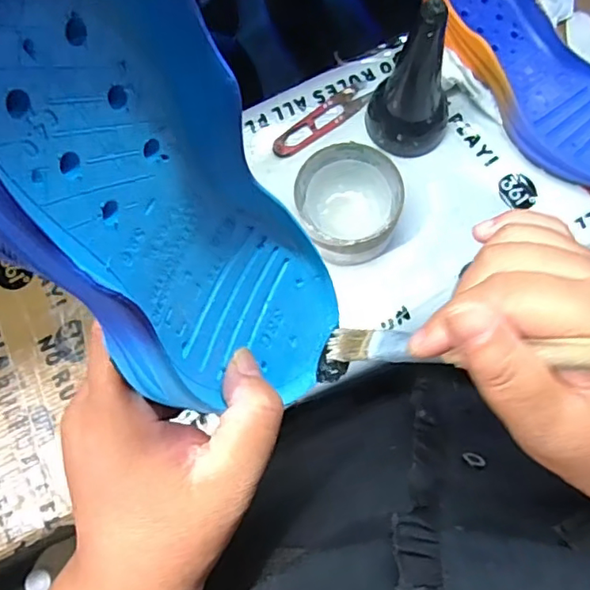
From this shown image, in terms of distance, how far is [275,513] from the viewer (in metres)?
0.310

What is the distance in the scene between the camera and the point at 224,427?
219 millimetres

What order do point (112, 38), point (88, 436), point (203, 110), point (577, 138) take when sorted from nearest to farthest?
point (112, 38)
point (203, 110)
point (88, 436)
point (577, 138)

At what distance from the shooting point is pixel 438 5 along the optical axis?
13.47 inches

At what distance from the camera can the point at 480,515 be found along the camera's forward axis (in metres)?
0.257

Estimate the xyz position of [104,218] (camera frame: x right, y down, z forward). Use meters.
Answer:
(-0.050, -0.020, 0.150)

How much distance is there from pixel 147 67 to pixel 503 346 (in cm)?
13.8

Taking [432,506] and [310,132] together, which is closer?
[432,506]

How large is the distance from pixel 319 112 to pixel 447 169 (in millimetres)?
123

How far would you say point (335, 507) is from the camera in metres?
0.292

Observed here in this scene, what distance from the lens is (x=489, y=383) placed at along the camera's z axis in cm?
19.3

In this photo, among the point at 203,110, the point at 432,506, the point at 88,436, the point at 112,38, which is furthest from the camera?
the point at 432,506

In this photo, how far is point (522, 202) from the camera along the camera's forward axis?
467 millimetres

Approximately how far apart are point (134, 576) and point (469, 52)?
0.441 metres

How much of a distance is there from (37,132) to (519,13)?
470mm

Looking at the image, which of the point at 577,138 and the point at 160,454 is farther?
the point at 577,138

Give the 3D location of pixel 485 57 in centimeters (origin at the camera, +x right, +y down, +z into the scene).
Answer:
(15.5, -19.3, 44.7)

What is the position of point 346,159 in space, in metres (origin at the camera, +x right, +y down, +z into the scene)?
(0.041, -0.108, 0.444)

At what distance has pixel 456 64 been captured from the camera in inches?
18.52

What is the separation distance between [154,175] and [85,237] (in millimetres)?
30

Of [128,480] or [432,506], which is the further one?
[432,506]

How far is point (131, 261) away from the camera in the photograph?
0.163 metres
